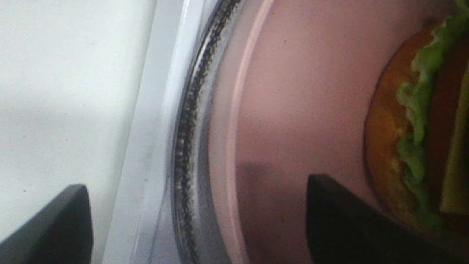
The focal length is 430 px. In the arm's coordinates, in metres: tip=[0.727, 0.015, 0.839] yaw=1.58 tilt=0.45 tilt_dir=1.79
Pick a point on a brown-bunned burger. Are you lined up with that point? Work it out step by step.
Brown-bunned burger: at (416, 130)
Going straight down, the gripper lands at: (107, 116)
Error right in the picture ≈ 0.094 m
Error up in the picture ≈ 0.007 m (measured in the arm's xy plane; from this camera angle, the point appears below the landing spot)
Picture right, in the arm's axes = (cos(yaw), sin(yaw)) = (cos(1.58), sin(1.58)) = (-0.009, 1.000)
Picture up, in the arm's axes = (-sin(yaw), cos(yaw)) = (-1.000, -0.009)
Move = error right * picture right + error up * picture up = 0.094 * (-0.009, 1.000) + 0.007 * (-1.000, -0.009) = (-0.008, 0.094) m
New position = tip + move = (0.727, 0.015) + (-0.008, 0.094) = (0.719, 0.109) m
Length of the move = sqrt((-0.008)^2 + 0.094^2) = 0.094 m
Lined up (within 0.02 m)? 0.094 >= 0.02, so no
